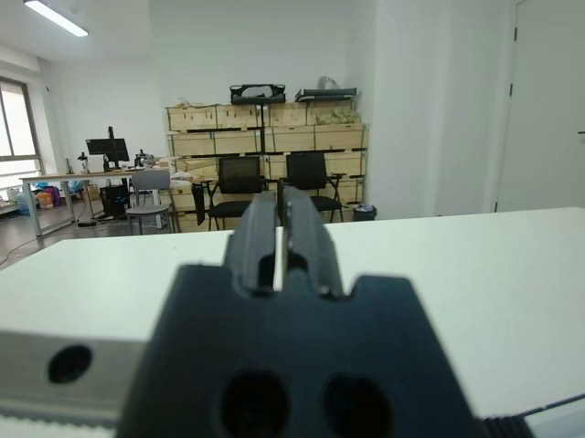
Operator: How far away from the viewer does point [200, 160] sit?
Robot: ~2.70 m
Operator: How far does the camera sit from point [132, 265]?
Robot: ~0.50 m
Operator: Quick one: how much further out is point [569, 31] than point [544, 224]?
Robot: ~0.96 m
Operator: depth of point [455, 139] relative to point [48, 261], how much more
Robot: ~1.82 m
